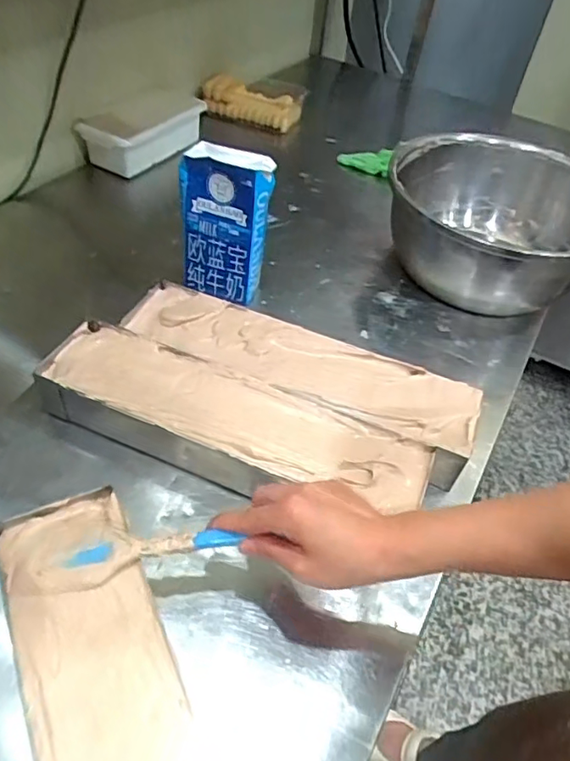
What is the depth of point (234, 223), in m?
0.69
